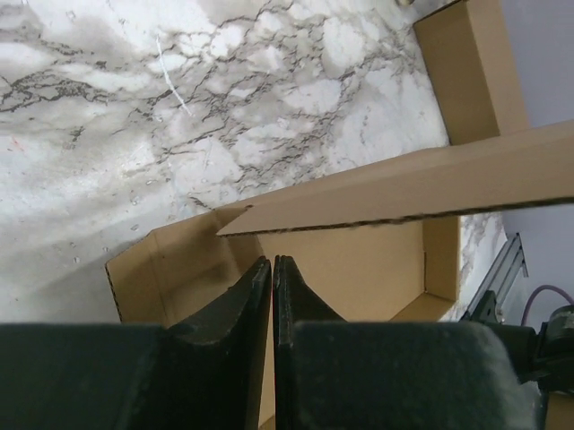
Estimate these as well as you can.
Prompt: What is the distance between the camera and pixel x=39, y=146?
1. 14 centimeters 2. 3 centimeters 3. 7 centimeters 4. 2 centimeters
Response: 1

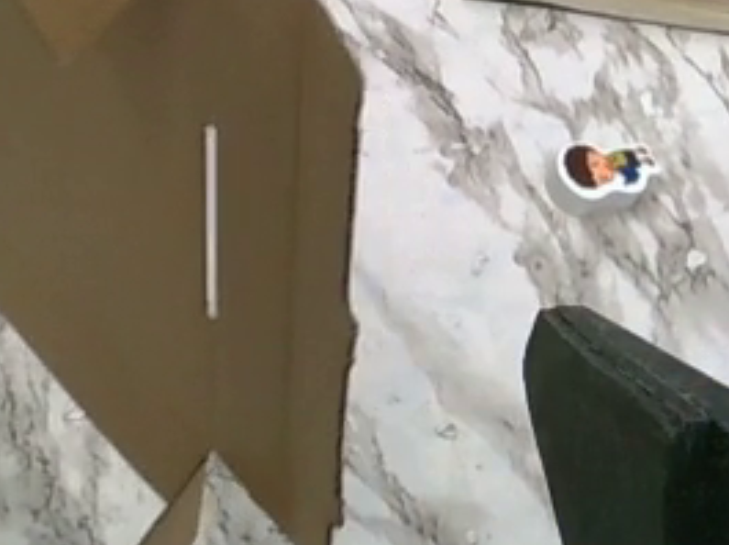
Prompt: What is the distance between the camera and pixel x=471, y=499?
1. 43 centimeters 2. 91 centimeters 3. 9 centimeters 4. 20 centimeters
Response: 1

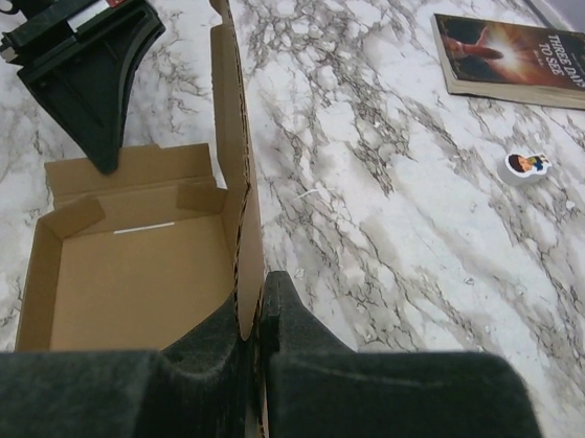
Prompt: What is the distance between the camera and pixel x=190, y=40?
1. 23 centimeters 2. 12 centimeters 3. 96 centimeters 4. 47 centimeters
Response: 4

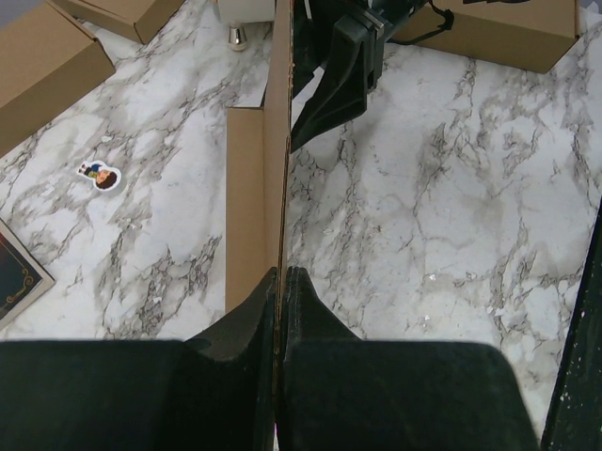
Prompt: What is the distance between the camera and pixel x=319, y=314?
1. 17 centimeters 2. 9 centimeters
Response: 2

